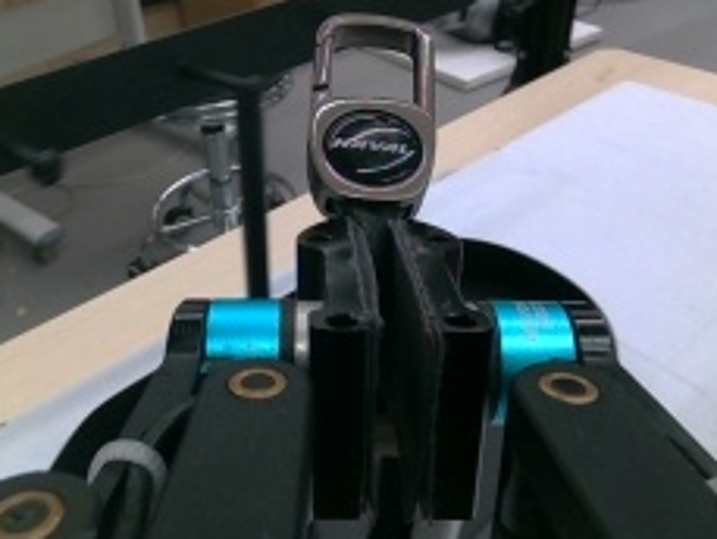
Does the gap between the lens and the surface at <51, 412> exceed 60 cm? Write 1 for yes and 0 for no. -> 0
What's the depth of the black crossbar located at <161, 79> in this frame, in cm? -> about 21.7 cm
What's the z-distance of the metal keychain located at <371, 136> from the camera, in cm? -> about 12.9 cm
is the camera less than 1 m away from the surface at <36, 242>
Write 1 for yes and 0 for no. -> 0
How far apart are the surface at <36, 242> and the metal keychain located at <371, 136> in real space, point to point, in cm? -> about 156.2 cm
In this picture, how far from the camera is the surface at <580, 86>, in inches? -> about 27.0 in
